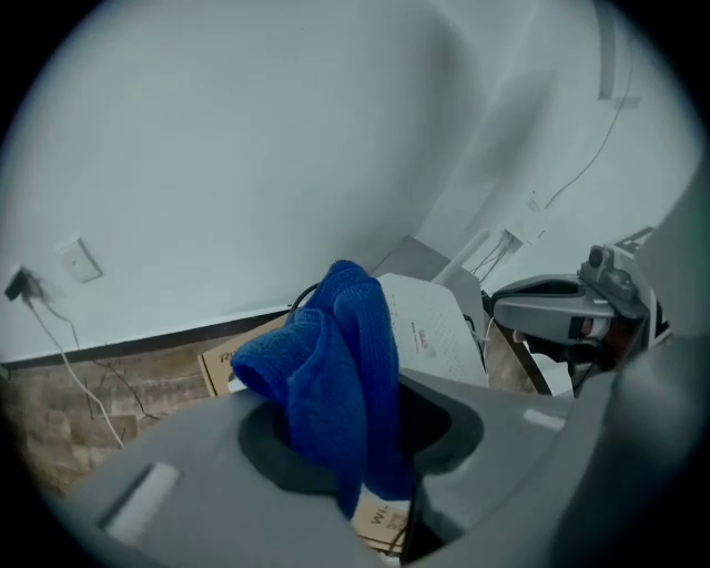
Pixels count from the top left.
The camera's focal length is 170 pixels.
<question>is the cloth at (333, 367) behind the router at (429, 331) depth-wise
Write 1 for yes and 0 for no.</question>
<answer>0</answer>
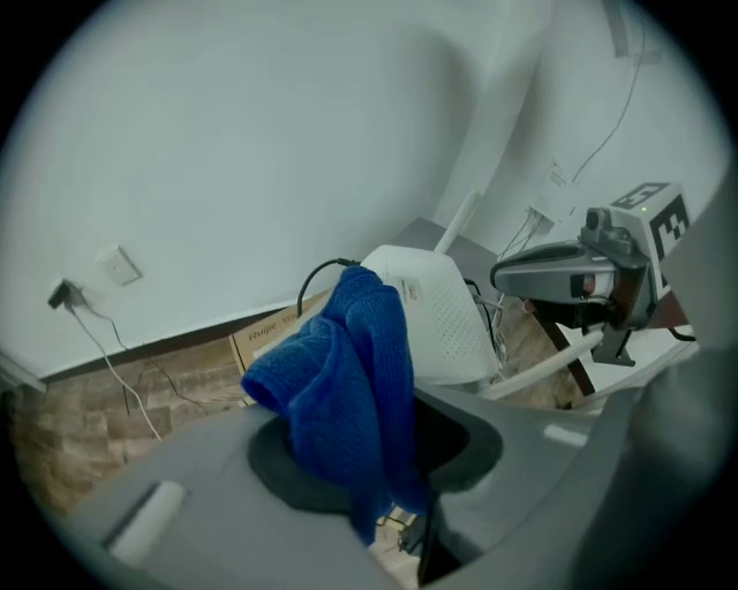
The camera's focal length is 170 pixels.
<question>is pixel (459, 314) behind the cloth at (347, 382) depth-wise
Write 1 for yes and 0 for no.</question>
<answer>1</answer>
